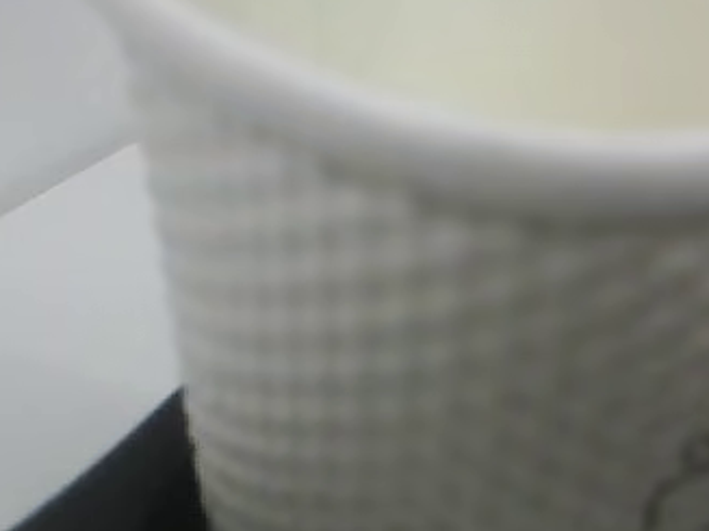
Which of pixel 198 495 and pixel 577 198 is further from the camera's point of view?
pixel 198 495

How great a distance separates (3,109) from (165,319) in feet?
0.607

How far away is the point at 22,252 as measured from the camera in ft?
1.808

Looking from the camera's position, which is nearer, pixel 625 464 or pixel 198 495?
pixel 625 464

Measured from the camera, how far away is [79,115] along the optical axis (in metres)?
0.637

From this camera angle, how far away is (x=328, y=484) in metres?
0.077

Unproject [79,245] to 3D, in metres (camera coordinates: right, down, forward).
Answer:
(-0.135, -0.011, 0.551)

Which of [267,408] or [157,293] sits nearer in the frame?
[267,408]

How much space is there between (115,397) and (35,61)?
24.1 cm

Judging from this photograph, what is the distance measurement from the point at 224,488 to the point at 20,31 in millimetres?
545

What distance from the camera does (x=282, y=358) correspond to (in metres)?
0.072

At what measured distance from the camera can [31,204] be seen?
1.956 ft

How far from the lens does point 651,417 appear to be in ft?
0.218

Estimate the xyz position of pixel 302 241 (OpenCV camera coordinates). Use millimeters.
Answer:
(-3, -1, 65)

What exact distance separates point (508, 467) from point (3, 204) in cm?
58.1

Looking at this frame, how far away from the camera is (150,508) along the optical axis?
0.309ft

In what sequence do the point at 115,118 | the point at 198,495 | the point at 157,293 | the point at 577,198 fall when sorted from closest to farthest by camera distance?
the point at 577,198, the point at 198,495, the point at 157,293, the point at 115,118

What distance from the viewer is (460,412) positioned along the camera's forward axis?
6.7cm

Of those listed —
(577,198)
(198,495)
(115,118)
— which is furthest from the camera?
(115,118)

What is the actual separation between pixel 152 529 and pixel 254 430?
2.0 centimetres

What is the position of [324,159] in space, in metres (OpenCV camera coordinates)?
(-0.002, -0.006, 0.060)

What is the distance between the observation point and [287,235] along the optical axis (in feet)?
0.214
